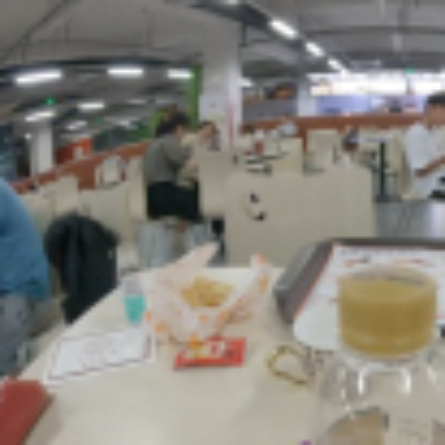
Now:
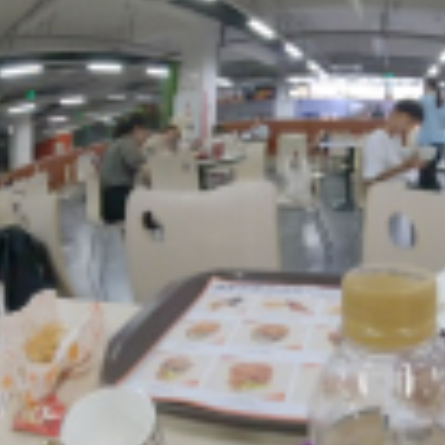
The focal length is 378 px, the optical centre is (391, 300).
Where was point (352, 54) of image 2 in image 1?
[371, 50]
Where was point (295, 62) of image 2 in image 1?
[316, 61]
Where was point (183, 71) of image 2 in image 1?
[206, 72]
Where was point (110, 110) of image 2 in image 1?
[129, 114]
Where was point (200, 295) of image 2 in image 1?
[331, 257]
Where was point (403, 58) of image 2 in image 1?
[423, 53]
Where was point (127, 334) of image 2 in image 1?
[290, 281]
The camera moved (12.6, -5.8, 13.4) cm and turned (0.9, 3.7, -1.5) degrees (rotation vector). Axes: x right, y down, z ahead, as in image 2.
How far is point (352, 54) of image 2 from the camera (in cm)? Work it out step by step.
Match in image 1: (371, 50)
Lens distortion: too large to triangulate
Depth ≈ 645.3 cm
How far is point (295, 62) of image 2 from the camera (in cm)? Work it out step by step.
Match in image 1: (316, 61)
Lens distortion: too large to triangulate
Depth ≈ 635.5 cm
